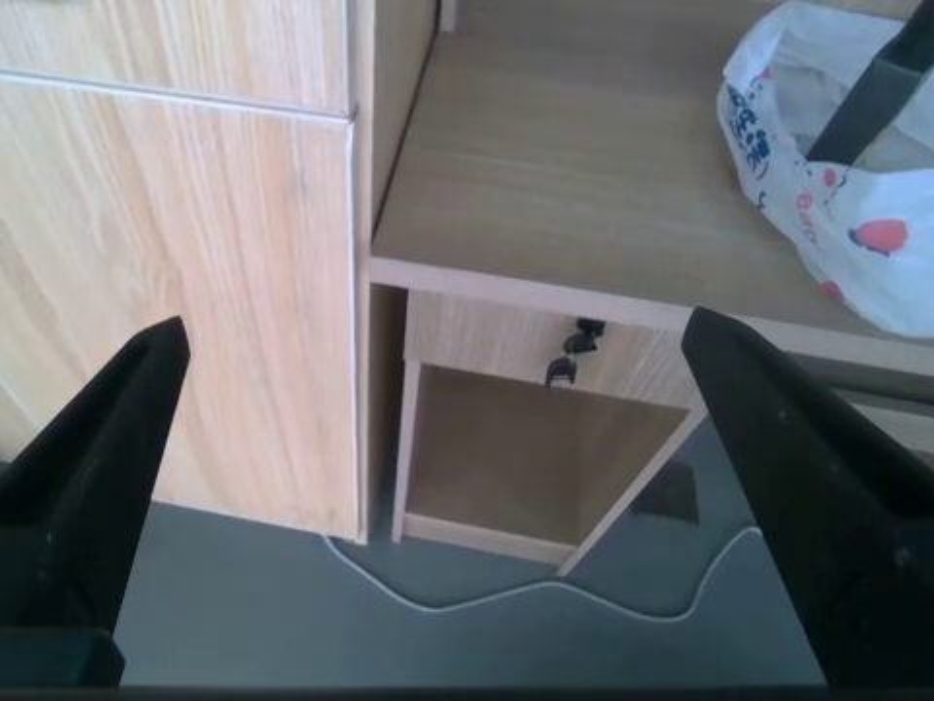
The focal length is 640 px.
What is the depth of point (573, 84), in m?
0.618
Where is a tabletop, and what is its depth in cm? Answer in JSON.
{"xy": [569, 176], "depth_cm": 54.1}
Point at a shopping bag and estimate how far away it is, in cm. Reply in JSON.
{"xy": [861, 222], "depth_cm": 41.1}
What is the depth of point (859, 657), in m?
0.083
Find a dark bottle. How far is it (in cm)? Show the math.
Position in the image: (878, 88)
Edges: (868, 65), (909, 97)
Apparent size = √((909 - 868)² + (97 - 65)²) = 52 px
Real size ≈ 3.8 cm
Depth = focal length · real size / apparent size = 640 · 3.8 / 52 = 46.8 cm
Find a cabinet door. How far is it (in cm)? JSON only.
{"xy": [102, 293], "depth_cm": 58.1}
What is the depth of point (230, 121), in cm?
41.3
